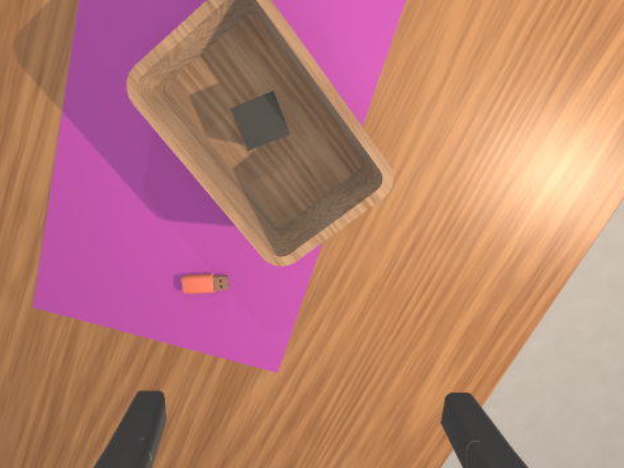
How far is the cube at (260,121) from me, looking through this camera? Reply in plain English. Somewhere near 0.318m.
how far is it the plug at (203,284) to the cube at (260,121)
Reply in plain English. About 0.146m, straight-line.
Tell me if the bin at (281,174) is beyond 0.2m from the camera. yep
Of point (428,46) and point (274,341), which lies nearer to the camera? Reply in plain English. Pretty sure it's point (428,46).
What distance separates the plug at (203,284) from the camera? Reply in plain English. Somewhere near 0.379m.
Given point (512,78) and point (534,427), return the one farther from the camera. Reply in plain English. Point (534,427) is the farther one.
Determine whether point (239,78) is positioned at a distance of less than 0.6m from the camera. yep
